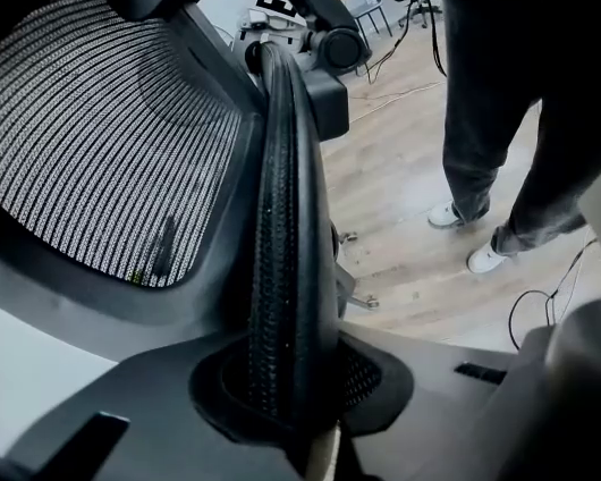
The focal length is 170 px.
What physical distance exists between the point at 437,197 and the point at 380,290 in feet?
2.383

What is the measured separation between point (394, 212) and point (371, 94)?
4.806 ft

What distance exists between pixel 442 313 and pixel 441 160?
102.3 centimetres

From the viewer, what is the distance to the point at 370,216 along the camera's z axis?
121.7 cm

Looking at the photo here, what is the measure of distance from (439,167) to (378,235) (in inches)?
26.25

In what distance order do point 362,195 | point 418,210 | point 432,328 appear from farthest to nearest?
point 362,195 > point 418,210 > point 432,328

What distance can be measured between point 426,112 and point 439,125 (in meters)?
0.194

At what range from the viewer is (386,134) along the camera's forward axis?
127.4 centimetres

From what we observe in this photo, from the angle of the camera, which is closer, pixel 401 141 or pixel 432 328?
pixel 432 328

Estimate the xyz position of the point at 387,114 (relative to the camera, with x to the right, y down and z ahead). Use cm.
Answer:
(83.3, -119.5, 130.2)

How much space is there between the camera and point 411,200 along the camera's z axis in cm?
104.8

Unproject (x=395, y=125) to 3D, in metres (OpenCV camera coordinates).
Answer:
(0.847, -1.015, 1.234)

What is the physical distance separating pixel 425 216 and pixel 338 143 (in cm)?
111.8

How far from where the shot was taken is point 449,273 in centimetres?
82.6

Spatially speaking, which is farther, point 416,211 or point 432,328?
point 416,211

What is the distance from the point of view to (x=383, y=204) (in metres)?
1.168

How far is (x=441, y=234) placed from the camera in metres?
0.889

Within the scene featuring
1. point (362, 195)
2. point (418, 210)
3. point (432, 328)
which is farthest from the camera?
point (362, 195)

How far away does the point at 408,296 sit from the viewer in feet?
3.121

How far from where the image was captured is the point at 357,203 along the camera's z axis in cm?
130.4

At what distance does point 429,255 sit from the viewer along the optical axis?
916 mm

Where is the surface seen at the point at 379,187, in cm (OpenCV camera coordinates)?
(60.7, -40.3, 122.0)

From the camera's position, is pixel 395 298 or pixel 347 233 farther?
pixel 347 233
